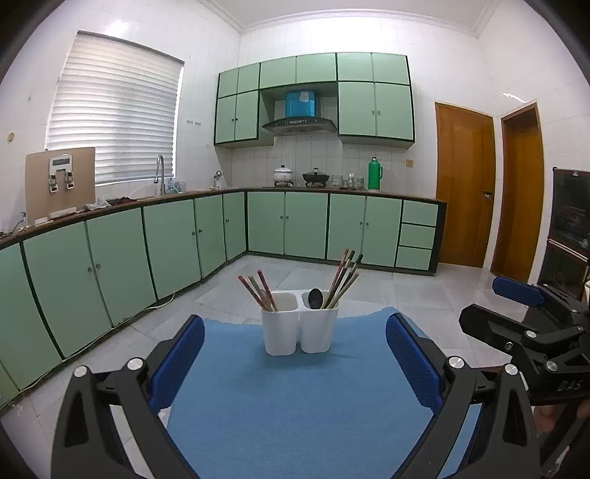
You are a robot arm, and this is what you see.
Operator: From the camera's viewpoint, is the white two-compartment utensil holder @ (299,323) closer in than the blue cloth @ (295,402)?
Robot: No.
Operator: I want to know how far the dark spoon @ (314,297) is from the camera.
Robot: 45.6 centimetres.
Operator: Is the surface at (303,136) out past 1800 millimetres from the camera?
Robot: Yes.
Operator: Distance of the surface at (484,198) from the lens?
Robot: 203.4 centimetres.
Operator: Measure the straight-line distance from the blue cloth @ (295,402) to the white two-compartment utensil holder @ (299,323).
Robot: 15.2 centimetres.
